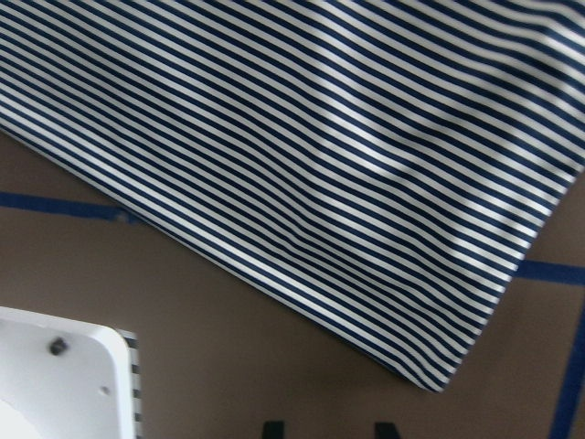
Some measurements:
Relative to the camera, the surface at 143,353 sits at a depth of 28.7 centimetres.
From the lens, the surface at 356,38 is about 22.1 centimetres away.
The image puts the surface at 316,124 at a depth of 23.0 centimetres.
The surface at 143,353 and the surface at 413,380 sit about 17.6 centimetres from each other.
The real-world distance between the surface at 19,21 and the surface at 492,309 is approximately 32.7 centimetres.
